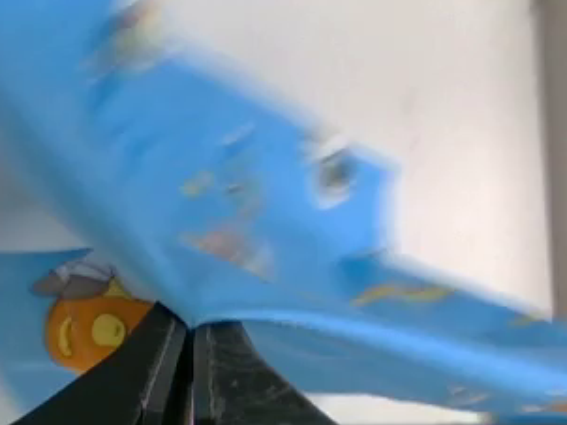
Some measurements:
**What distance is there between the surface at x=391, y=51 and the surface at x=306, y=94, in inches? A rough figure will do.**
Approx. 5 in.

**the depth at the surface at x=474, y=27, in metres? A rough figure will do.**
Approx. 0.68 m.

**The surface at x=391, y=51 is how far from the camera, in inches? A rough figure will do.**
Approx. 23 in.

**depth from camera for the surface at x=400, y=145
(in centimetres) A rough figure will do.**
Approx. 58 cm.

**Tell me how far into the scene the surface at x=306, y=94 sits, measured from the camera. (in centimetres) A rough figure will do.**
Approx. 50 cm.

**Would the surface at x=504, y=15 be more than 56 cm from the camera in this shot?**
Yep.

